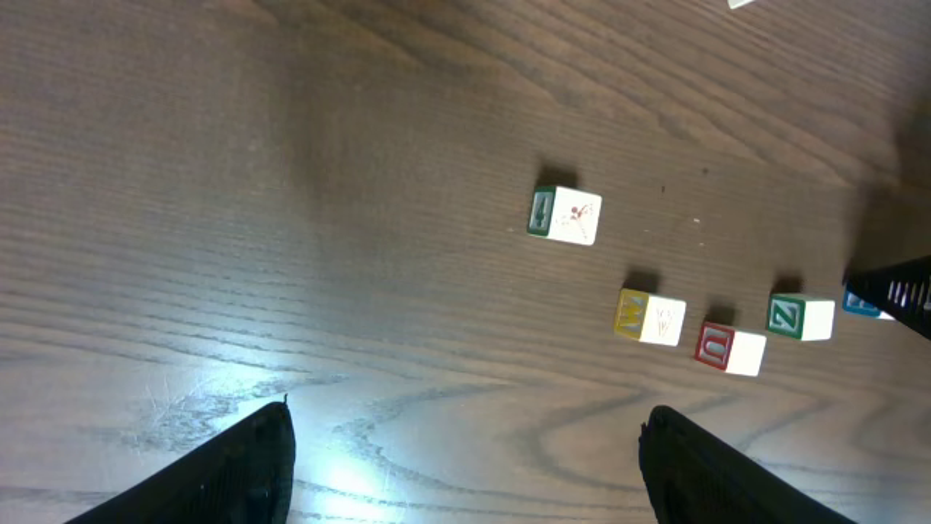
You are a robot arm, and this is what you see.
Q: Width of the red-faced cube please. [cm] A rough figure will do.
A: 3 cm
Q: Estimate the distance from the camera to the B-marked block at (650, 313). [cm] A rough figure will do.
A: 30 cm
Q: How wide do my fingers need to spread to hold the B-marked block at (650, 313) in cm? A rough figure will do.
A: 3 cm
